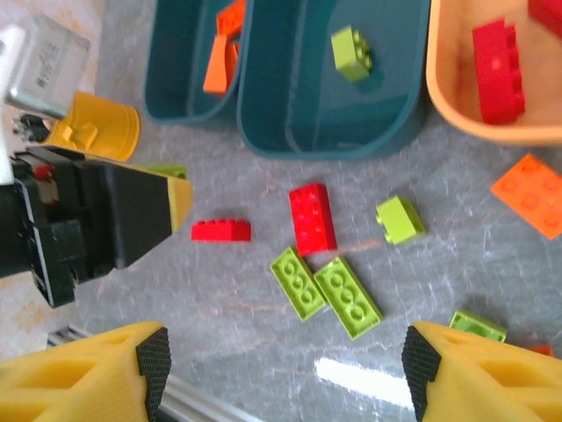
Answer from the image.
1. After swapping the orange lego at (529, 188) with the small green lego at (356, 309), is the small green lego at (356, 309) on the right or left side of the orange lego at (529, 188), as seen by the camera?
right
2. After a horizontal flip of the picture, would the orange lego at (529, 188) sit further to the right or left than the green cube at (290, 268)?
left
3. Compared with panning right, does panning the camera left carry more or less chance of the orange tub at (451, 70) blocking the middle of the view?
less
